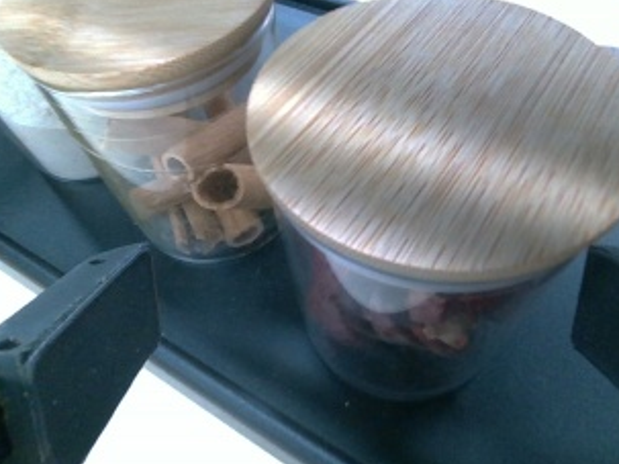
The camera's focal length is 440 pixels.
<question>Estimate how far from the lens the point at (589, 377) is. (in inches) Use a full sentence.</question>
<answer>The estimated depth of the point at (589, 377) from the camera is 5.2 in.</answer>
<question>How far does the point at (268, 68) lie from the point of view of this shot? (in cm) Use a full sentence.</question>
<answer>The point at (268, 68) is at a depth of 8.5 cm.</answer>
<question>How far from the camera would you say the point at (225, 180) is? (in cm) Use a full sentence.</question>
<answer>Looking through the camera, the point at (225, 180) is about 13.4 cm away.</answer>
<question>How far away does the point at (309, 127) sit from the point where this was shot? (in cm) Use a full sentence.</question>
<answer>Relative to the camera, the point at (309, 127) sits at a depth of 7.6 cm.</answer>
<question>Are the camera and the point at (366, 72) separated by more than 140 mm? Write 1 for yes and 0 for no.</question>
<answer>0</answer>
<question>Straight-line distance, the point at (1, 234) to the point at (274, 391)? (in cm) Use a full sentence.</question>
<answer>The direct distance between the point at (1, 234) and the point at (274, 391) works out to 12.2 cm.</answer>
